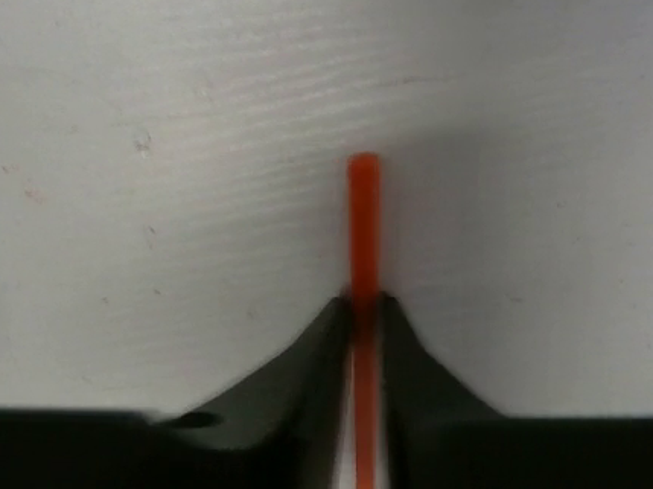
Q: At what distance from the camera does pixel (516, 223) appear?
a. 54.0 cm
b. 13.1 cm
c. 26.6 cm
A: b
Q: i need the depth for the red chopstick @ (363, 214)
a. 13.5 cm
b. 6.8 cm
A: a
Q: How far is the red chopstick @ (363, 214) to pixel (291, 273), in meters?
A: 0.024 m
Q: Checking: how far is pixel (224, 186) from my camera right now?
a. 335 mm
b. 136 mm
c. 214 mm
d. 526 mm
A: b
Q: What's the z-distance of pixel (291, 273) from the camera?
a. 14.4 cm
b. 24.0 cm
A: a
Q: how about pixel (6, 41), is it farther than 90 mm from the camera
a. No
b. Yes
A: b
